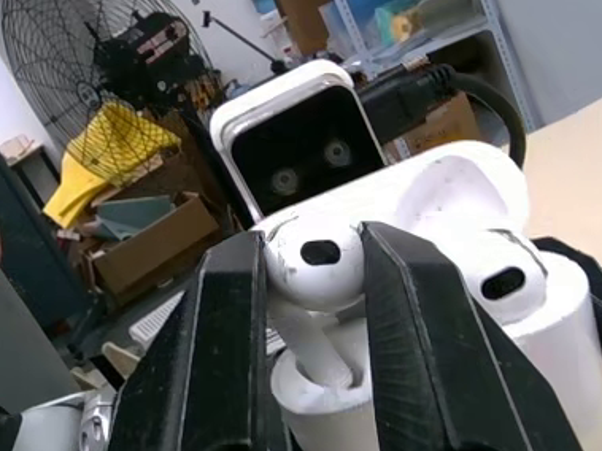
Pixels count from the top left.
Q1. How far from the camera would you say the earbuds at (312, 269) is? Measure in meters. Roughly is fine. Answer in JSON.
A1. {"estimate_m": 0.10}

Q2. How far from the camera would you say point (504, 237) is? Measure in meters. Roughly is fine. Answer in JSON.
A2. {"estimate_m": 0.13}

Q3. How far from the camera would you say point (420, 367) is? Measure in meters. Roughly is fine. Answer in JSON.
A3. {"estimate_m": 0.07}

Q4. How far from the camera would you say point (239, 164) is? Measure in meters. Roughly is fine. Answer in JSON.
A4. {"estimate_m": 0.19}

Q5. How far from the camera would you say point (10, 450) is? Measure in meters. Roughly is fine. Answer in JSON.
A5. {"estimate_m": 0.29}

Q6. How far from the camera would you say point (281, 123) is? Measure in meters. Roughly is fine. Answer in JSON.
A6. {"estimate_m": 0.18}

